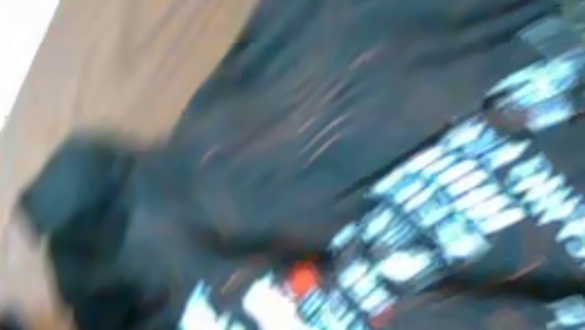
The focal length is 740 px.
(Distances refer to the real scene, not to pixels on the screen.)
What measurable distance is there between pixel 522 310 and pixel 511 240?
0.035 metres

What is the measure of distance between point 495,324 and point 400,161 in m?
0.099

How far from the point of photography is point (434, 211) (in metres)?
0.380

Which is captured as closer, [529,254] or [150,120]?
[529,254]

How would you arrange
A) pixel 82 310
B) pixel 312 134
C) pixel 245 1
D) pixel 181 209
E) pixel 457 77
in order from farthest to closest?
pixel 82 310
pixel 181 209
pixel 245 1
pixel 312 134
pixel 457 77

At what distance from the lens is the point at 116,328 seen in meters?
0.637

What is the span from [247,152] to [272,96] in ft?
0.150

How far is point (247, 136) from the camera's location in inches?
19.38

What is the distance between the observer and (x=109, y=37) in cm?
61.2

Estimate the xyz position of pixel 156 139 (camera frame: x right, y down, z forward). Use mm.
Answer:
(-97, -19, 572)

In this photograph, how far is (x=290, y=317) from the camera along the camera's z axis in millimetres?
476

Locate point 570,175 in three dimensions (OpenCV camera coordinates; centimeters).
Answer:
(12.6, 0.5, 31.9)

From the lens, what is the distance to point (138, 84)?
58.5 cm

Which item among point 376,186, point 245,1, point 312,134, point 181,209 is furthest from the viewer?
point 181,209

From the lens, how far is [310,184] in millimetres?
449

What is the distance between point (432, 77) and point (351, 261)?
0.122 metres

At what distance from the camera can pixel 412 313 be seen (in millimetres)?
399

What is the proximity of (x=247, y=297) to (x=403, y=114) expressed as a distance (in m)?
0.188

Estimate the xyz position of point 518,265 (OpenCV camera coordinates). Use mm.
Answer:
(109, 49, 344)

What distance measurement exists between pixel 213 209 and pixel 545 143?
0.868 feet

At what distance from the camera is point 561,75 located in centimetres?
31.7

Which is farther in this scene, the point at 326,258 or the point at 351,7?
the point at 326,258
